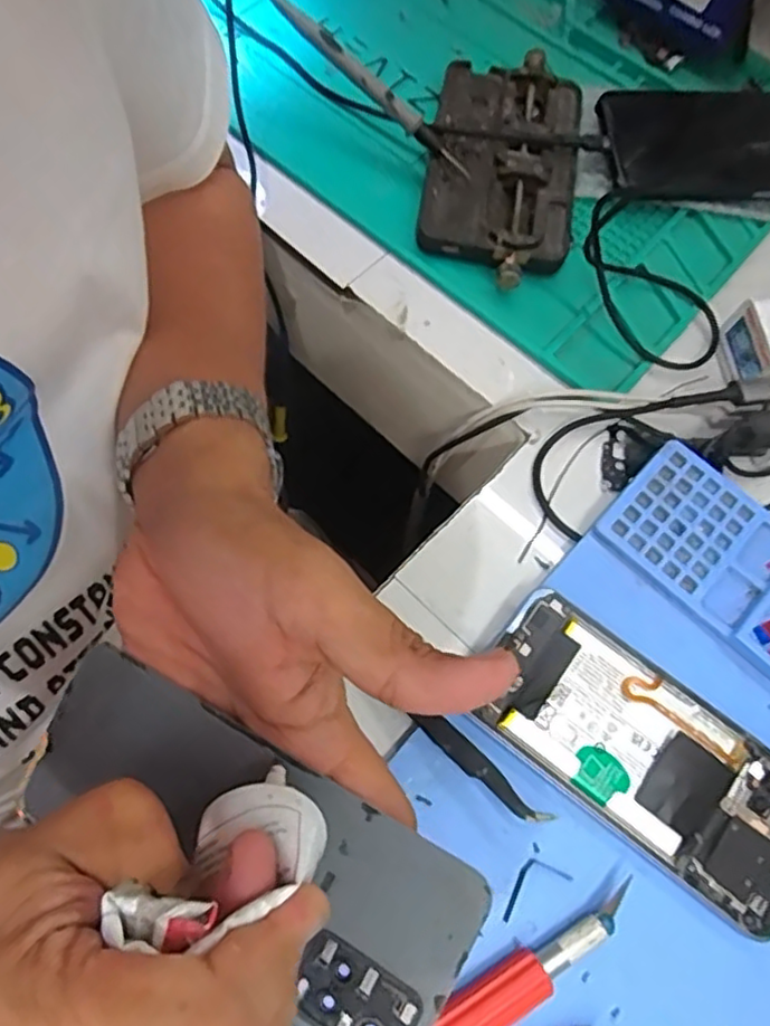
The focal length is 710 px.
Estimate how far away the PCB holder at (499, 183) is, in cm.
43.7
